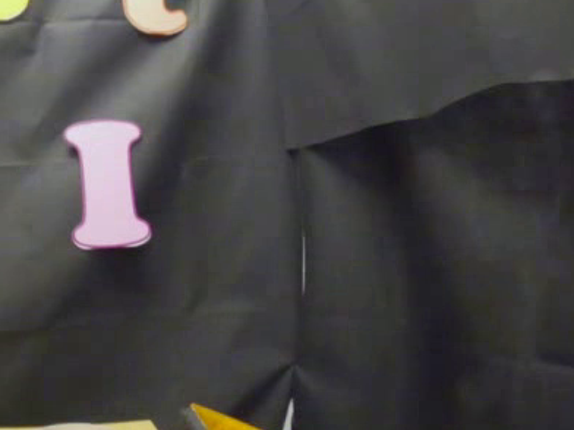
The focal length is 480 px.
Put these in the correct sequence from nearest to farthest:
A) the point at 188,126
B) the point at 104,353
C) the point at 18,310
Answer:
the point at 18,310 → the point at 104,353 → the point at 188,126

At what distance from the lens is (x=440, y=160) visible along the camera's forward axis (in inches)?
34.35

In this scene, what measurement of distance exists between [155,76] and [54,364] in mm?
781

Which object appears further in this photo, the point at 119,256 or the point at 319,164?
the point at 319,164

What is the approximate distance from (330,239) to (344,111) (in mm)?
321

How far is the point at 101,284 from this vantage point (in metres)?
0.928

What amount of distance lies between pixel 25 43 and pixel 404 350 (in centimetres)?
112.2

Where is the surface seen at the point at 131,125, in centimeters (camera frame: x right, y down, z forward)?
(-33.6, -23.0, 99.5)

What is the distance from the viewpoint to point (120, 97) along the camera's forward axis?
3.286 ft

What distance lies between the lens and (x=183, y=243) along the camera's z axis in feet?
3.440

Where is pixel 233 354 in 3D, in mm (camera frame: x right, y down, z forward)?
(-109, 373, 1091)

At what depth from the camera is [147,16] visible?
1.064 meters

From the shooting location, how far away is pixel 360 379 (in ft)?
3.305

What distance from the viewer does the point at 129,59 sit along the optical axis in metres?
1.031

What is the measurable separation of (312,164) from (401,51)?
39.1cm

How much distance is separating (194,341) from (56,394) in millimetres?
340

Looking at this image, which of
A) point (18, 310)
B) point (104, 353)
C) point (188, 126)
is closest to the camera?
point (18, 310)

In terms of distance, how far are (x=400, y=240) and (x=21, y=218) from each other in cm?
78.6

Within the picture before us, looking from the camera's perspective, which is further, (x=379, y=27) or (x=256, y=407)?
(x=256, y=407)

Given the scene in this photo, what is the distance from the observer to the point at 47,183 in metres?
0.887

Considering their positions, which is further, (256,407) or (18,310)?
(256,407)

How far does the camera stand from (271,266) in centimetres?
114.4

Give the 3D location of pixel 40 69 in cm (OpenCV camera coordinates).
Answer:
(-52.3, -38.7, 91.5)
